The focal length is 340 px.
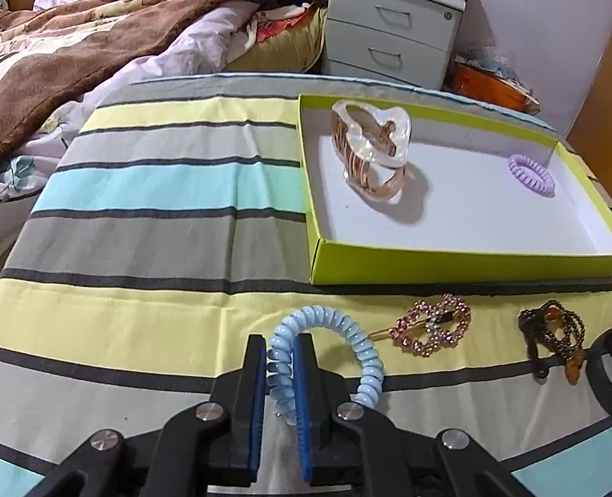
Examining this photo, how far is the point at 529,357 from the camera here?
16.1cm

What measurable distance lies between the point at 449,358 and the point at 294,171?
154 millimetres

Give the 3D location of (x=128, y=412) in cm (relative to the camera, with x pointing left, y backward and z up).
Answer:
(7.6, -12.2, -7.2)

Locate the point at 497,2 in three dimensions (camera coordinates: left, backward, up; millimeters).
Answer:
(-763, -912, 946)

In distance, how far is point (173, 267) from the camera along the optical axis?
6.80 inches

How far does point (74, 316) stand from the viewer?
145 millimetres

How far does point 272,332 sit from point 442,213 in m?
0.14

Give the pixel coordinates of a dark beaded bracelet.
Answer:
(552, 326)

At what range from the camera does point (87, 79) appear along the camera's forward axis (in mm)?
414

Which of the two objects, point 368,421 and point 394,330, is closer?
point 368,421

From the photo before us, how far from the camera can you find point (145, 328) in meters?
0.15

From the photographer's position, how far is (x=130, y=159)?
0.23m

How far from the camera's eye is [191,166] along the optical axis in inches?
8.89

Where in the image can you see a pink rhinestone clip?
[434, 324]

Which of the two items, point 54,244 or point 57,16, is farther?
point 57,16

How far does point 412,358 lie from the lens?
0.16 m

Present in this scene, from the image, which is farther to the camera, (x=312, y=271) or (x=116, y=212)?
(x=116, y=212)

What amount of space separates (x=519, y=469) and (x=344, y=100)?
26.5 centimetres

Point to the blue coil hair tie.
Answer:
(332, 357)

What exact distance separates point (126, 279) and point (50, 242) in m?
0.07
